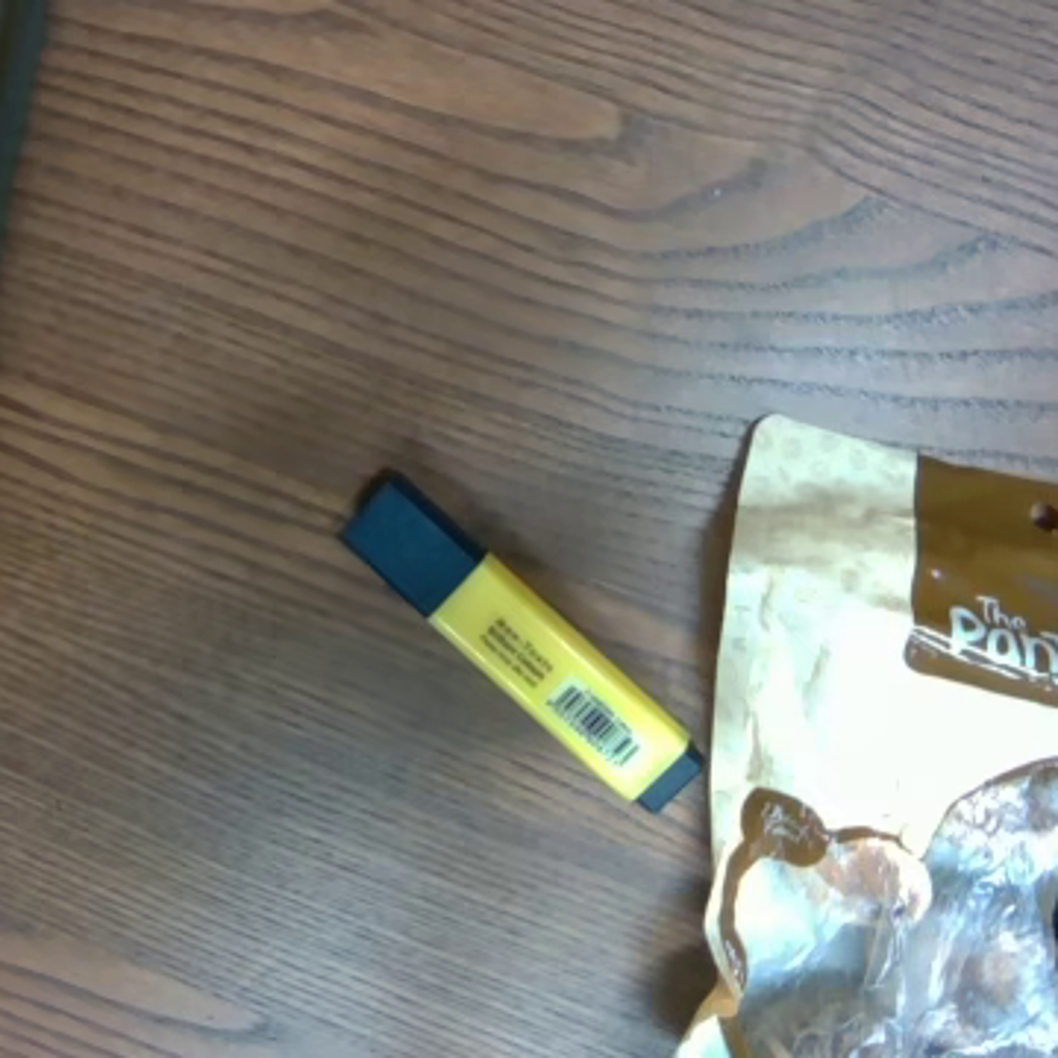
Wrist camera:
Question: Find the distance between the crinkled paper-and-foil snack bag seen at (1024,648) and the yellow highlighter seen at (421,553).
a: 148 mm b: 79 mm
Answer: a

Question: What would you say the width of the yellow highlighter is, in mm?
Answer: 24 mm

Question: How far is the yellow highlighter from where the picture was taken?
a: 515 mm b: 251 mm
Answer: b

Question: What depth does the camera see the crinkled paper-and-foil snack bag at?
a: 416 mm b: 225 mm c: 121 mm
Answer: b

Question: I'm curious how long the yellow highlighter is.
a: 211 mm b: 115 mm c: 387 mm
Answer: b

